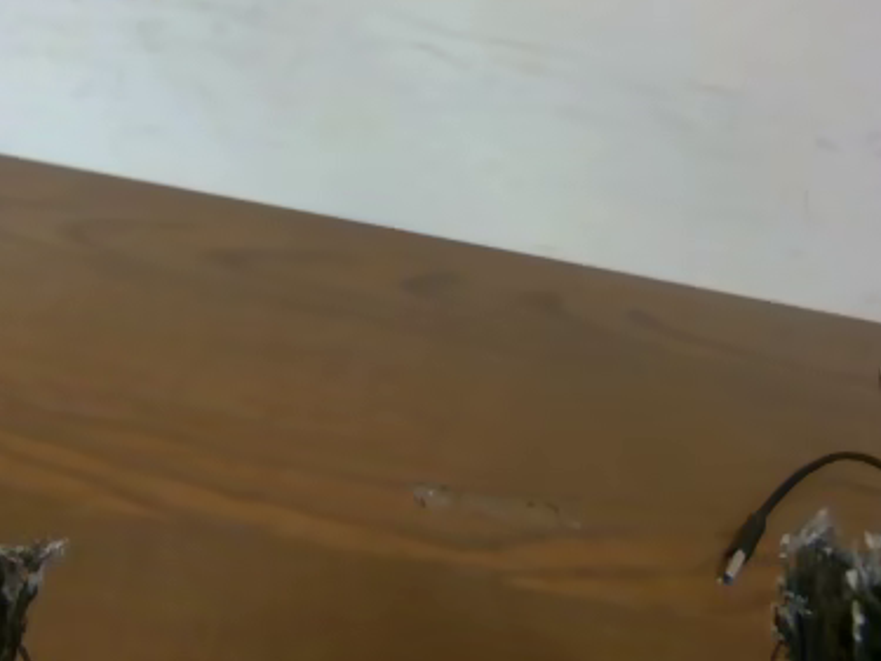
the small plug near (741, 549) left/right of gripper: right
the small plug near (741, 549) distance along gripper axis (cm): 21.7
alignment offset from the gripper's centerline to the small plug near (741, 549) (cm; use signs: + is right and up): 16.6, -16.6
